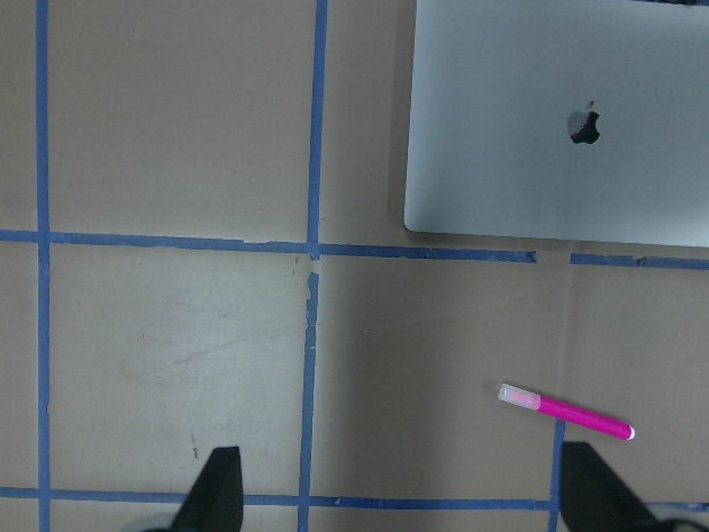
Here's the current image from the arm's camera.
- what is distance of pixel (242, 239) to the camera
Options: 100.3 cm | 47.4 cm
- 47.4 cm
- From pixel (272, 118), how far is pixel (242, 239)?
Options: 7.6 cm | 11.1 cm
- 11.1 cm
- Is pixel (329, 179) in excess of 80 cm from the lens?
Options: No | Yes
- No
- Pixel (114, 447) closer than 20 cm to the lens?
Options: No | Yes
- No
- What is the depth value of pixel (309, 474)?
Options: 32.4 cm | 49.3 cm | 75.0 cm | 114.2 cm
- 49.3 cm
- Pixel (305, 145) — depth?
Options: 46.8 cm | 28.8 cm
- 46.8 cm
